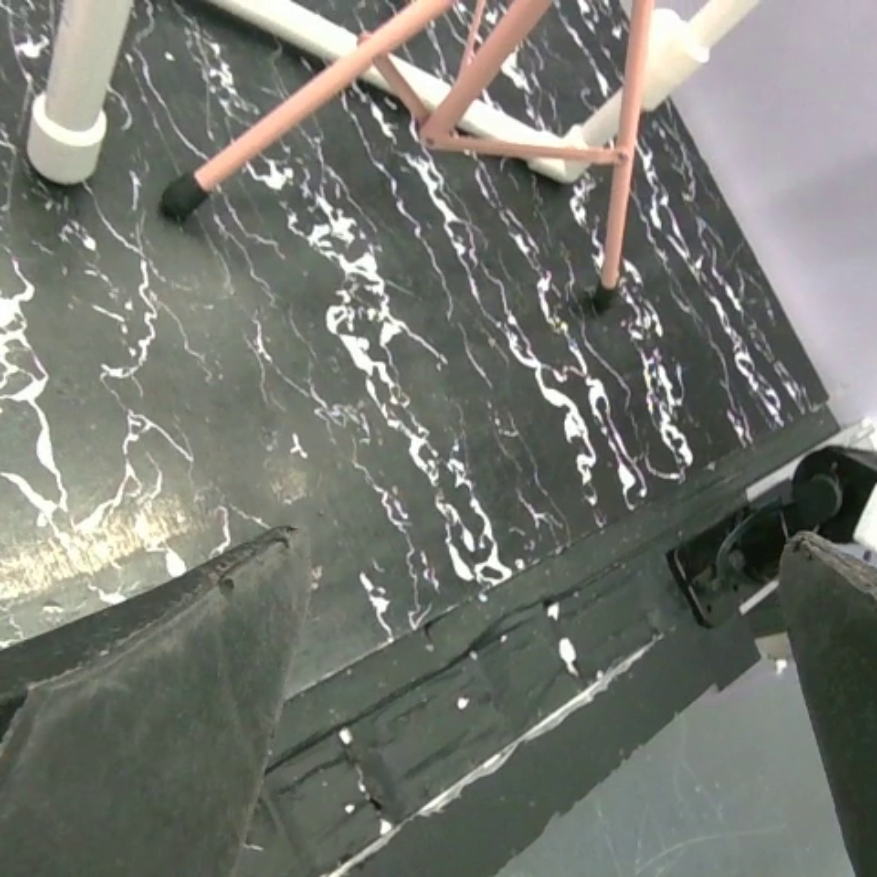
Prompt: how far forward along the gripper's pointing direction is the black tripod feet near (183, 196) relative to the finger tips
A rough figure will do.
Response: 34 cm forward.

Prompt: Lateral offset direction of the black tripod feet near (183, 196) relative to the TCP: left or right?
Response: Easy: left.

